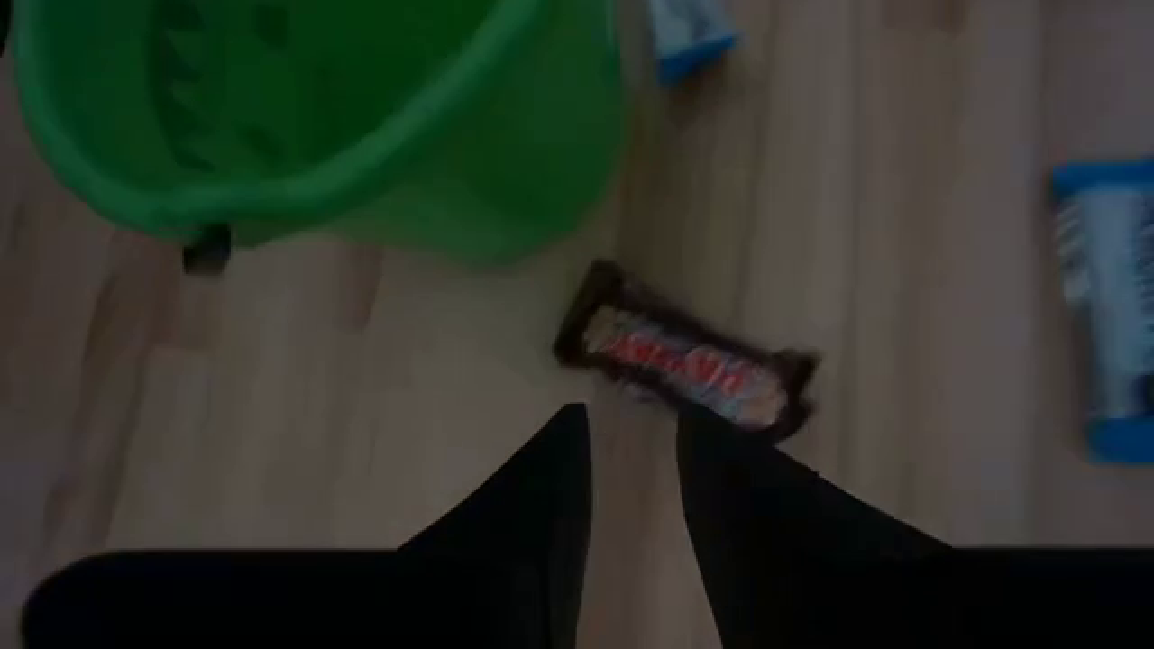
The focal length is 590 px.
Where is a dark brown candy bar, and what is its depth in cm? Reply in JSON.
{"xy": [631, 336], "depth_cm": 22.5}
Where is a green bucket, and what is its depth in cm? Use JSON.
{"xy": [402, 123], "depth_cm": 11.2}
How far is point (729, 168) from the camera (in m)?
0.225
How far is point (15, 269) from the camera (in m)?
0.351
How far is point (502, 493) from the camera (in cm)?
6.9
